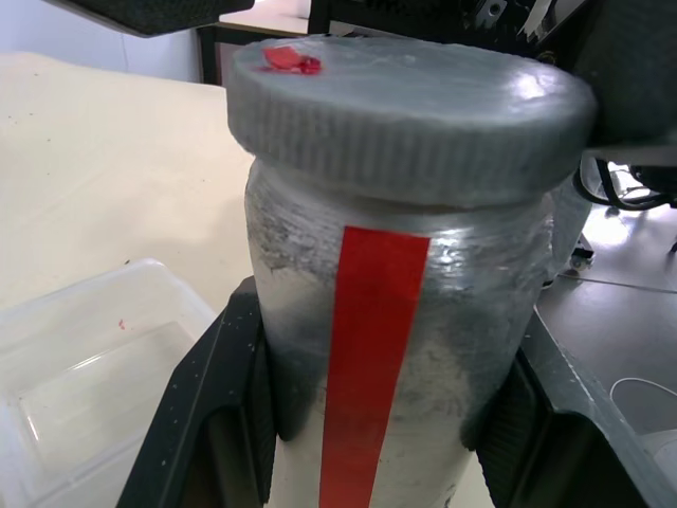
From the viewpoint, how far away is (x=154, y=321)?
0.849 ft

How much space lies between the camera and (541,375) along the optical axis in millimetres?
62

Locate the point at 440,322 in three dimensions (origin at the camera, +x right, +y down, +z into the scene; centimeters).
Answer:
(1.4, 0.9, 5.6)

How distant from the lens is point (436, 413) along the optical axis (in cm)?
6.3

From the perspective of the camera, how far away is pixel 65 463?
18.6cm

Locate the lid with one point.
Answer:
(413,118)

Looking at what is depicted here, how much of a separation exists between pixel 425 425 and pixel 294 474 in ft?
0.098

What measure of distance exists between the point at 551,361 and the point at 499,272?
2.0 centimetres

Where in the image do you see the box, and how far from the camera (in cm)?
(96,370), 22.8 cm

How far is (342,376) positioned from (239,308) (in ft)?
0.078

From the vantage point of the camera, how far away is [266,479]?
0.233 feet

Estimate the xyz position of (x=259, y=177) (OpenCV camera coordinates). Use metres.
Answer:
(-0.011, -0.011, 0.060)

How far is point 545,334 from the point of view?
6.9 cm

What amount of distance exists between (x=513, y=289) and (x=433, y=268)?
13mm

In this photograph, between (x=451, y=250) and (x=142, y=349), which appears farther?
(x=142, y=349)

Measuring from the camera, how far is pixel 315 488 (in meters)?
0.076

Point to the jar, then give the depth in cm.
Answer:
(397, 350), 5.7 cm

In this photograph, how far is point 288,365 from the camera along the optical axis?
0.216ft

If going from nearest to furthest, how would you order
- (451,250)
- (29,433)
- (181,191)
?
(451,250), (29,433), (181,191)

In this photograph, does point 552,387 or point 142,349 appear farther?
point 142,349
